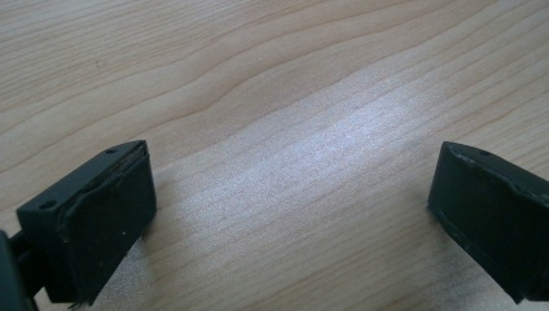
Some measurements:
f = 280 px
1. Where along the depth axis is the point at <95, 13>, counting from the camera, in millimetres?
130
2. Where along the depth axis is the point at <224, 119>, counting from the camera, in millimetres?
112
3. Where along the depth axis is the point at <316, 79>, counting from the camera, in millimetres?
121
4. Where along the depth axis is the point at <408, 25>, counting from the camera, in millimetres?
134
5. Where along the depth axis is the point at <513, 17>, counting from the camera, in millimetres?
138
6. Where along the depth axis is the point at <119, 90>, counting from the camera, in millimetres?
116
